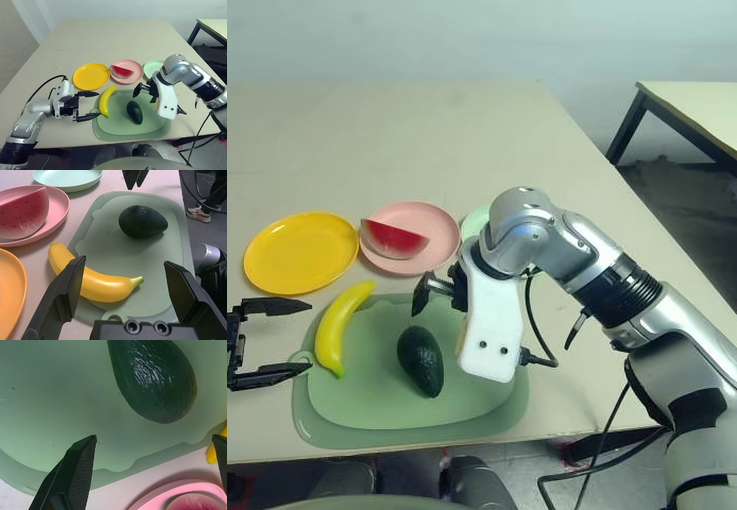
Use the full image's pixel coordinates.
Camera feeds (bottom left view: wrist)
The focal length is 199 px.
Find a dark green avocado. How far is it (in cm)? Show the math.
Location: (152, 366)
Endpoints: (118, 386), (174, 344)
Size in the image = sqrt((174 - 118)^2 + (386 - 344)^2) = 70 px
True size: about 5.4 cm
Depth = focal length * true size / size in the image = 199 * 5.4 / 70 = 15.4 cm
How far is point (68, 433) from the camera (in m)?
0.19
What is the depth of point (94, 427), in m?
0.20
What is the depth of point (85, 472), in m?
0.10
